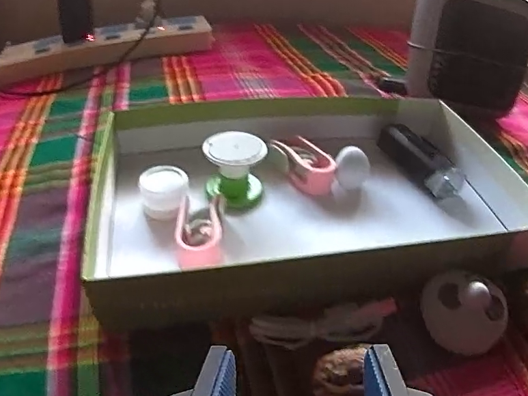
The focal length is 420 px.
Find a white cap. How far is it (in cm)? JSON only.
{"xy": [164, 192], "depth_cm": 21.2}
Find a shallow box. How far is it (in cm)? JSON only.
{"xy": [230, 290], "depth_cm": 16.4}
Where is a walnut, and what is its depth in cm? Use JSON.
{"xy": [343, 375], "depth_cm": 14.5}
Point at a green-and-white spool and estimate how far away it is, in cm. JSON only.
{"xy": [234, 171], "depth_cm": 22.1}
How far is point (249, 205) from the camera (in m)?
0.23
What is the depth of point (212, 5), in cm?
51.9
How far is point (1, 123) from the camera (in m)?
0.29
